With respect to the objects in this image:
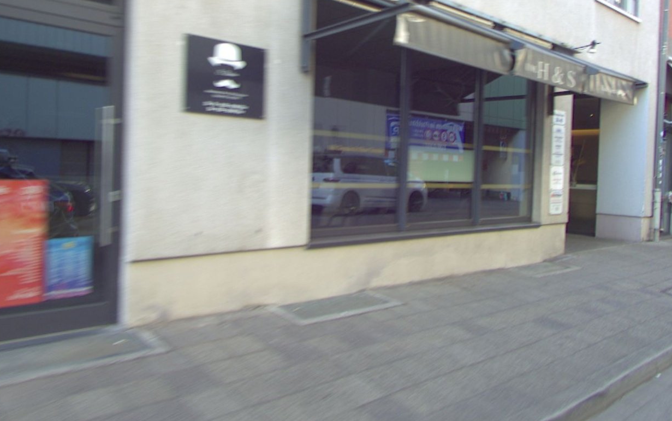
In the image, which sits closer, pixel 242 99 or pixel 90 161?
pixel 90 161

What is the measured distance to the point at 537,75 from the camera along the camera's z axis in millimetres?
5515

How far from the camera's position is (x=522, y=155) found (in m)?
8.62

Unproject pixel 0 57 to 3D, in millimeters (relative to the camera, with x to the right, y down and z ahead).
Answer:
(-6084, -2654, 9301)

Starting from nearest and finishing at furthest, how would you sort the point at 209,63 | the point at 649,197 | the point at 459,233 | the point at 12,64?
the point at 209,63
the point at 459,233
the point at 12,64
the point at 649,197

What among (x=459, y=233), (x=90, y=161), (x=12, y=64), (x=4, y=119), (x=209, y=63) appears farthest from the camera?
(x=12, y=64)

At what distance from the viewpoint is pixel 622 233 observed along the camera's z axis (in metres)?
11.5

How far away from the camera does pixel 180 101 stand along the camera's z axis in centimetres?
422

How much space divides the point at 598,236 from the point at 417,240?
667 centimetres

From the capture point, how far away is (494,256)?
24.6 feet

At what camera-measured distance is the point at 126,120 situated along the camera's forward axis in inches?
159

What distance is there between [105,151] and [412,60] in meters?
3.80

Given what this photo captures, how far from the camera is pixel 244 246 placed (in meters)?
4.73

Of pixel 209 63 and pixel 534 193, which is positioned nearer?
pixel 209 63

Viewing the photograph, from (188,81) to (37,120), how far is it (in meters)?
1.15

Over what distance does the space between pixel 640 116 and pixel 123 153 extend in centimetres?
1054

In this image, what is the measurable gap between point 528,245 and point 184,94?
575cm

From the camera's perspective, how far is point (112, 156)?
4.01 meters

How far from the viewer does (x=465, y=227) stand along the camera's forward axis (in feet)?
22.9

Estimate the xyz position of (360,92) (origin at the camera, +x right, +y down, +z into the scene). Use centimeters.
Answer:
(46, -226, 1070)

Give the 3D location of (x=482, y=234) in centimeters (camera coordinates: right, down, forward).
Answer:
(191, 30, 729)

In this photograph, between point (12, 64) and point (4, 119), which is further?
point (12, 64)

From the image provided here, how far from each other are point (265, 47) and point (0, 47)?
7181 millimetres
